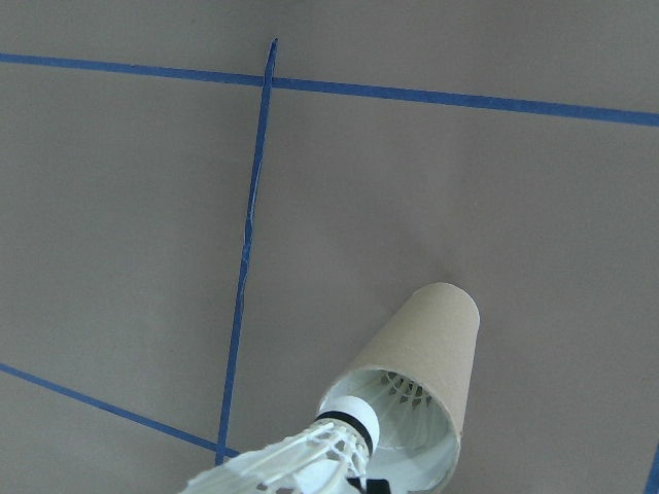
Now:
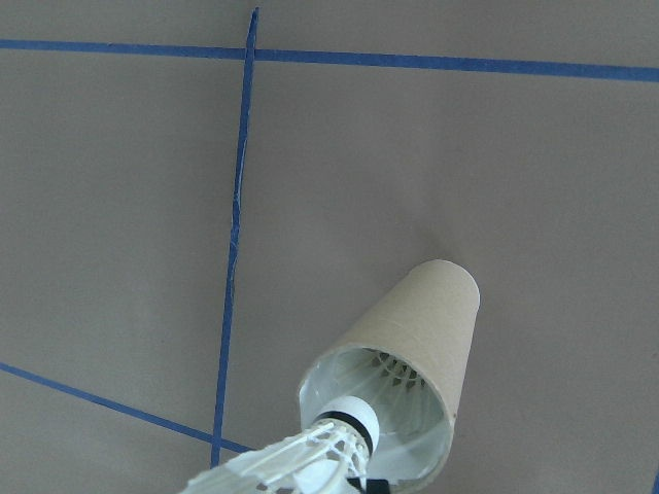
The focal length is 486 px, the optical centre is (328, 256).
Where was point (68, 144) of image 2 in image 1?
[86, 158]
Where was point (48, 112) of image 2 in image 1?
[68, 126]
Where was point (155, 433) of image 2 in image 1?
[160, 440]
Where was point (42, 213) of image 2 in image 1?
[57, 223]
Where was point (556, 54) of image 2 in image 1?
[557, 95]
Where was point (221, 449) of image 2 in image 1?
[225, 457]
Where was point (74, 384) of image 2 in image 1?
[81, 390]
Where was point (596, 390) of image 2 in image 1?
[587, 410]
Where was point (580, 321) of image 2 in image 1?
[573, 345]
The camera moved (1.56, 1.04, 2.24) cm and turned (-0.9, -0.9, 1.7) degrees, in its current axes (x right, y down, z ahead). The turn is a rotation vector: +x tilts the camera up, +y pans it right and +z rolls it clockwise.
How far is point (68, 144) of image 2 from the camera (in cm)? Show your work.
Same point in image 1: (86, 158)
Lens distortion: small
Corrected for the turn = (86, 158) rotated by (0.9, 0.9, -1.7) degrees = (92, 158)
Disparity in x = 92 - 68 = 24 px
Pixels from centre = 92 - 328 = -236 px
Depth = (focal length * move right - pixels from centre * move ahead) / disparity = (486 * 1.56 - (-236) * 2.24) / 24 = (758.16 - (-528.64)) / 24 = 1286.8 / 24 = 53.6 cm
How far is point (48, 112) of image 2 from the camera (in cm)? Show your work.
Same point in image 1: (68, 126)
Lens distortion: small
Corrected for the turn = (68, 126) rotated by (0.9, 0.9, -1.7) degrees = (73, 127)
Disparity in x = 73 - 48 = 25 px
Pixels from centre = 73 - 328 = -255 px
Depth = (focal length * move right - pixels from centre * move ahead) / disparity = (486 * 1.56 - (-255) * 2.24) / 25 = (758.16 - (-571.2)) / 25 = 1329.36 / 25 = 53.2 cm
